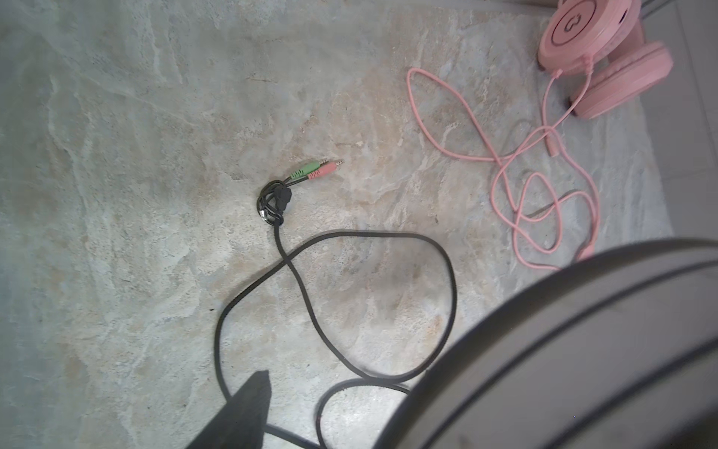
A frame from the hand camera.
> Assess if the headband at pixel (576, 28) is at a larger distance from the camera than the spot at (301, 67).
Yes
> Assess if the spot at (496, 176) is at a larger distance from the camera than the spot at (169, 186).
Yes
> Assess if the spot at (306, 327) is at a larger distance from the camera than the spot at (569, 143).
No
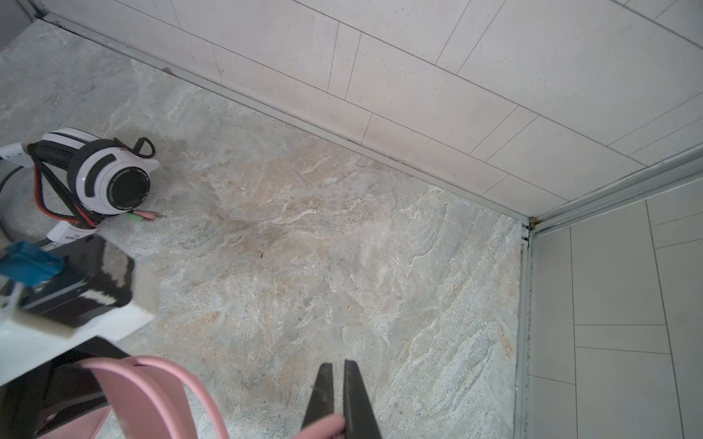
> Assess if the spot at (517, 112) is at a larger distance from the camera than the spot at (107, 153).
Yes
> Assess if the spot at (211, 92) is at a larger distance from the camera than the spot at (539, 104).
Yes
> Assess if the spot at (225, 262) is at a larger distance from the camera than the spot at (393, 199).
No
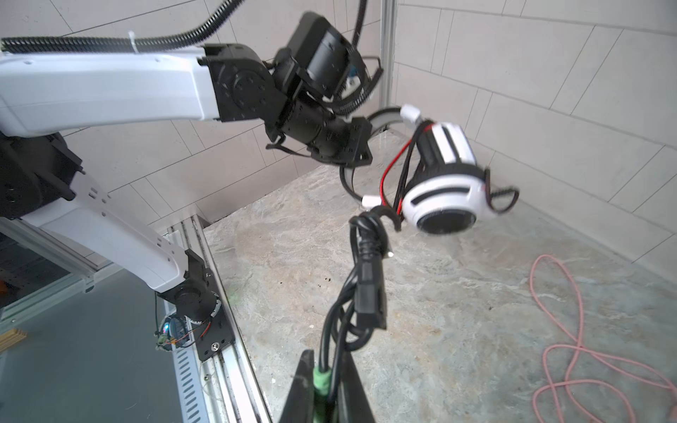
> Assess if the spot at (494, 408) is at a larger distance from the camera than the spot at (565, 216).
No
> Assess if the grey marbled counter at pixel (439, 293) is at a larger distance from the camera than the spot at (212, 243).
No
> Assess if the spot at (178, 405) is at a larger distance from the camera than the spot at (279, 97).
Yes
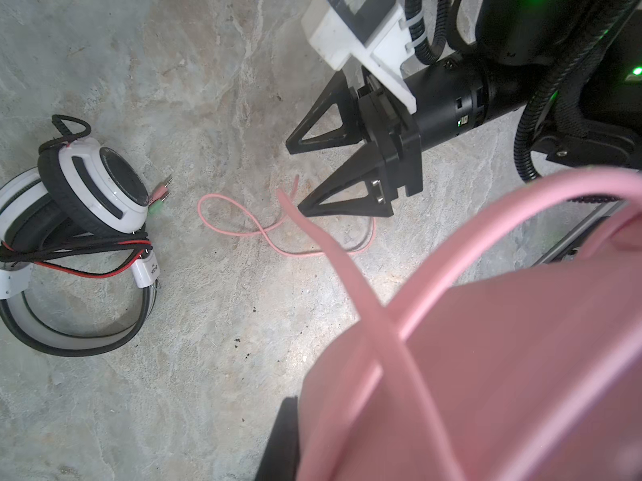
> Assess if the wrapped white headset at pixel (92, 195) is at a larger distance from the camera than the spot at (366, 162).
Yes
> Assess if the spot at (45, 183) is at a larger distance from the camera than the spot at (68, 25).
No
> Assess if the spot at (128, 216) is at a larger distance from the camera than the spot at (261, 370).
No
